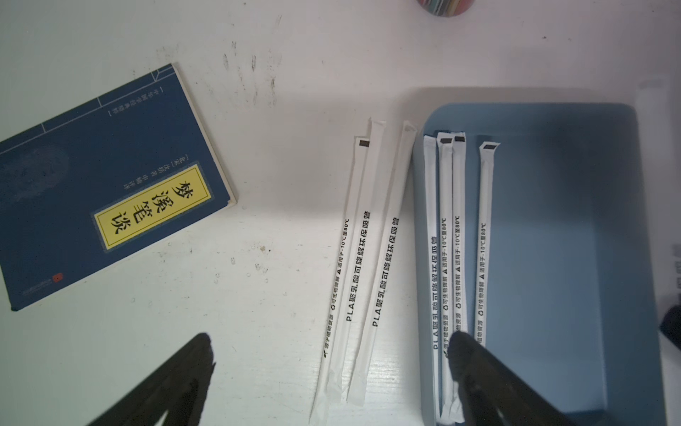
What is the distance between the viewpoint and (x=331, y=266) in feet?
0.697

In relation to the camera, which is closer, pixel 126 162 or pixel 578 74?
pixel 126 162

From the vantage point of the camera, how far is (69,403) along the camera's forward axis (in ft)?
0.640

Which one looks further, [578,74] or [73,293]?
[578,74]

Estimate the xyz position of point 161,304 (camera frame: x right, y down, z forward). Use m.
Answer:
(-0.150, 0.075, 0.203)

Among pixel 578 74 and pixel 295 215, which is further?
pixel 578 74

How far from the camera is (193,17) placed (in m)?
0.220

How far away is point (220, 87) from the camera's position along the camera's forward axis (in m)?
0.218

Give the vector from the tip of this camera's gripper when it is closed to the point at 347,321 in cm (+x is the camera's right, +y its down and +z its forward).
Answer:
(0.9, 4.1, 11.3)

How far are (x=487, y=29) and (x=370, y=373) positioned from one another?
0.323 metres

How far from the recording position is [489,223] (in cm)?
21.5

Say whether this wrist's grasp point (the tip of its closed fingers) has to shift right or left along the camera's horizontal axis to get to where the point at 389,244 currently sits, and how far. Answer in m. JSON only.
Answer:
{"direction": "right", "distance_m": 0.047}

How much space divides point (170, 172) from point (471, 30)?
0.305m

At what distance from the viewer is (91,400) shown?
0.643ft

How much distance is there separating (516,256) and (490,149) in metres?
0.094

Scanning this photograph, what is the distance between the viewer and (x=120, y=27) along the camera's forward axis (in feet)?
0.710

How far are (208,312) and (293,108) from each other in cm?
18.5

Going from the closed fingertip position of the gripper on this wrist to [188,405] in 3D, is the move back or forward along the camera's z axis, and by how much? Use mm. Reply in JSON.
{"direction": "back", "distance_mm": 17}

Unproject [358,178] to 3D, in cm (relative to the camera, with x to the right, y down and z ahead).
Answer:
(1.9, -2.7, 21.7)

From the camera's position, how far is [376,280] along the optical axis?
0.212 m

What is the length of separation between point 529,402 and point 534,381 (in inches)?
8.39

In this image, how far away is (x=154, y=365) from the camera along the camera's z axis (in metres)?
0.200

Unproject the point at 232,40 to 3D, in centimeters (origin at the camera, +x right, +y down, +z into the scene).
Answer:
(-9.6, -14.7, 22.1)

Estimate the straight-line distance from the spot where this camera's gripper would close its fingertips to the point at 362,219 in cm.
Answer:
12.9

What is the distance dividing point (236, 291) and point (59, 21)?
278 mm
